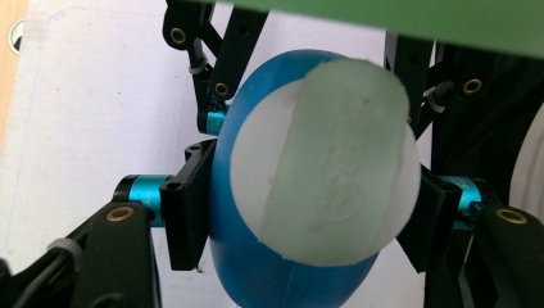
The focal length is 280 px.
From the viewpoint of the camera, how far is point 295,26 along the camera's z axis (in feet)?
1.12

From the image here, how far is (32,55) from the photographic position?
1.084 feet

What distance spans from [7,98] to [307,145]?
17.33 inches

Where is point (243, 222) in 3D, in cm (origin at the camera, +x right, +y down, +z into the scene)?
(-0.8, 1.9, 7.8)

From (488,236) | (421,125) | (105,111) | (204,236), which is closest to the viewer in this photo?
(488,236)

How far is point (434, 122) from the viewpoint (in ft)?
1.12

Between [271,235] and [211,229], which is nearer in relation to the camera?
[271,235]

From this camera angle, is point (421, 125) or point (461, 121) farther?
point (461, 121)

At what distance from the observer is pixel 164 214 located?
77 mm

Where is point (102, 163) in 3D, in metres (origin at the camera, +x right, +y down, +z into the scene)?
(-0.197, 0.011, 0.320)

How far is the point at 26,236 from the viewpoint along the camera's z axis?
0.31m

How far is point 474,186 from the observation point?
0.08 metres

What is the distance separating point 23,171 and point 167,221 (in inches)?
13.82

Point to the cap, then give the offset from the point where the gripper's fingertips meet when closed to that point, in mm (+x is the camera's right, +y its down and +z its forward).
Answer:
(327, 168), offset (3, -4, -52)

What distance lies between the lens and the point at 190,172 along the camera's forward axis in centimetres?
8.3

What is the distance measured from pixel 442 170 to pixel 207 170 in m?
0.34

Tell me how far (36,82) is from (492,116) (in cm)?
55.0

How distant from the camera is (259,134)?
0.07 m
